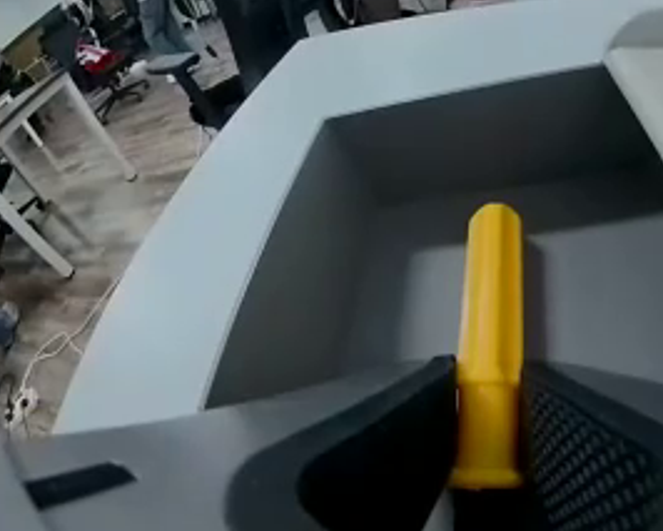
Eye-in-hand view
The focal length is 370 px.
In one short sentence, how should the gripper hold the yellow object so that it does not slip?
Keep the jaws closed firmly and evenly on both sides of it.
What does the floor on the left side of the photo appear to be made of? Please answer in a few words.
Wood or wood-effect planks
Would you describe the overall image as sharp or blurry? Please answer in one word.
Blurry
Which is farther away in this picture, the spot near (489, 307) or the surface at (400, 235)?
surface at (400, 235)
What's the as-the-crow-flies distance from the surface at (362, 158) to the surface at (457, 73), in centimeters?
15
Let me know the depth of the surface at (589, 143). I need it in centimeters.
12
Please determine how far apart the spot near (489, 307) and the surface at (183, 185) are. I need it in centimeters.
25
